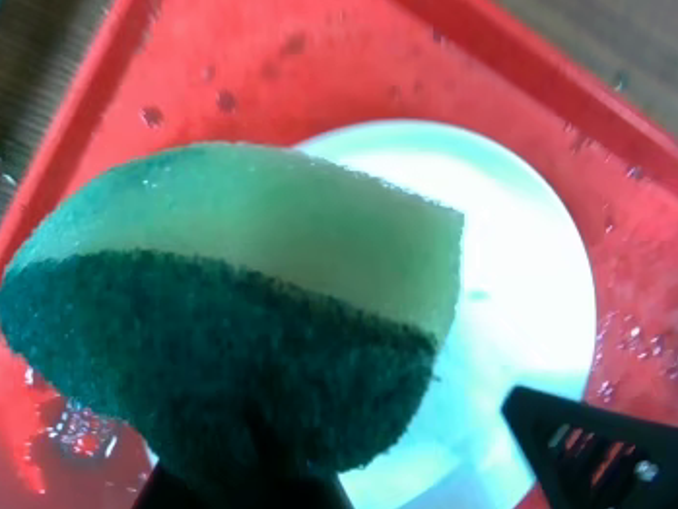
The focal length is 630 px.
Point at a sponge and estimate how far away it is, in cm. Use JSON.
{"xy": [228, 296], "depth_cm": 6.8}
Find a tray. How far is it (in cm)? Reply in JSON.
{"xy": [292, 32], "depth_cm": 22.4}
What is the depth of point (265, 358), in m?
0.07
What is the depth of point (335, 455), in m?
0.07
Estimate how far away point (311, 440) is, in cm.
7.3
